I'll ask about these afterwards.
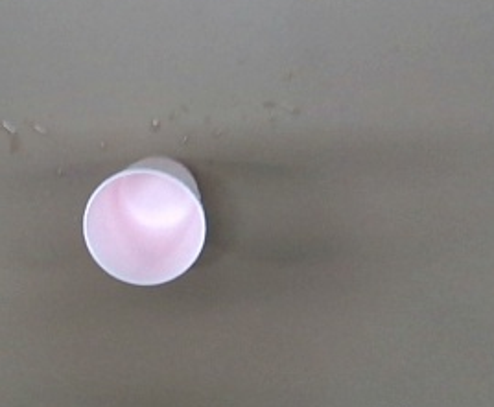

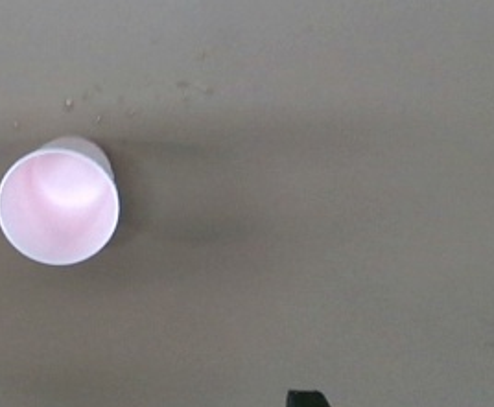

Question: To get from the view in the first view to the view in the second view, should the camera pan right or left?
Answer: Right

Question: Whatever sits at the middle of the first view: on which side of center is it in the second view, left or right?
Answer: Left

